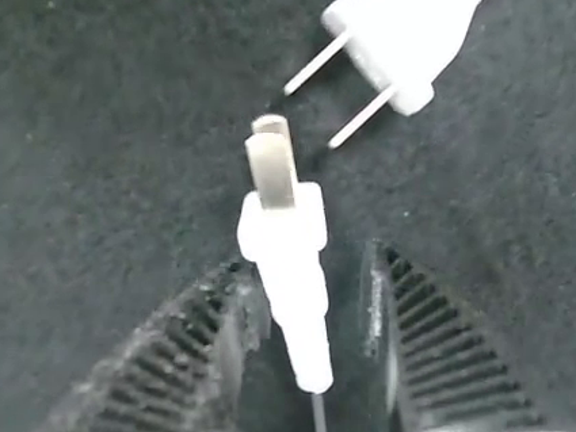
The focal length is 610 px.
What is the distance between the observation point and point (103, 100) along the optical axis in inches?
4.36

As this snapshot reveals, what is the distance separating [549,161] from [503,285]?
0.092 feet

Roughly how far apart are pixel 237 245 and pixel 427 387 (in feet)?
0.156

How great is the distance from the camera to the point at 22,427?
0.403 feet

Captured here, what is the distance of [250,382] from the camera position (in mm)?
128

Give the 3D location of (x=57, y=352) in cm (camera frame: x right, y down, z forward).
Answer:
(-4.3, 2.6, 12.0)

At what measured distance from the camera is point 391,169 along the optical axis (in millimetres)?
122

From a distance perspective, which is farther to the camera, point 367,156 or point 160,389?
point 367,156

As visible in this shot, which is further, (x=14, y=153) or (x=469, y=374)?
(x=14, y=153)

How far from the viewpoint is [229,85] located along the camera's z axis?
0.113 metres

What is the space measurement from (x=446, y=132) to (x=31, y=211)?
8.0cm

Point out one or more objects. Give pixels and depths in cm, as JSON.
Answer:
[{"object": "white two-prong plug", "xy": [283, 237], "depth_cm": 10.5}]

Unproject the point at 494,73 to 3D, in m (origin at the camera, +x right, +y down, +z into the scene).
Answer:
(0.041, -0.028, 0.120)

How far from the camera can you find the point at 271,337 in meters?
0.126

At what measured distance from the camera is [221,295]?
0.110 metres

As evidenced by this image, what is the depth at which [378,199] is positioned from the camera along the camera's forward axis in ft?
0.404

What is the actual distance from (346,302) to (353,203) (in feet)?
0.068
